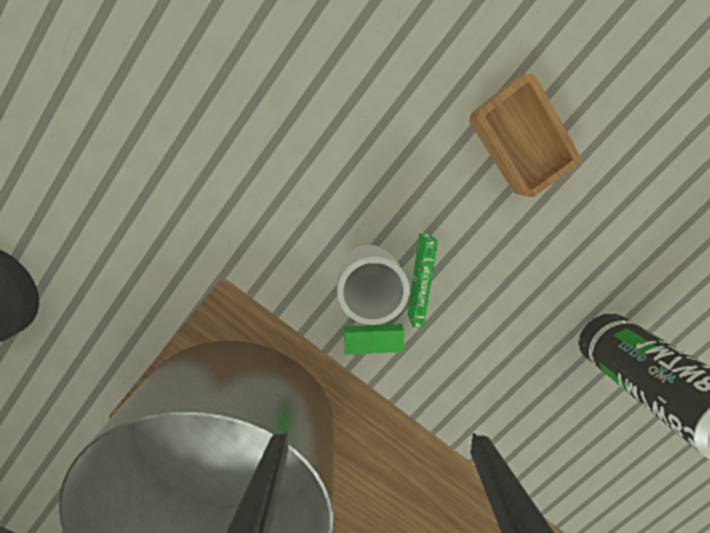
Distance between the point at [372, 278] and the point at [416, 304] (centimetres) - 5cm
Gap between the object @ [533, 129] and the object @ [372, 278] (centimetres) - 12cm
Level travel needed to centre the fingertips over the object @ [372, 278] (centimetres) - 1cm
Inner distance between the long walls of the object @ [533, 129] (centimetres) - 4cm
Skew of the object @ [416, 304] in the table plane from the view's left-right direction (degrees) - 85°
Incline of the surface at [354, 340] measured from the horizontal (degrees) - 0°
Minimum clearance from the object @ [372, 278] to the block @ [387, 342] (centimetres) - 4cm
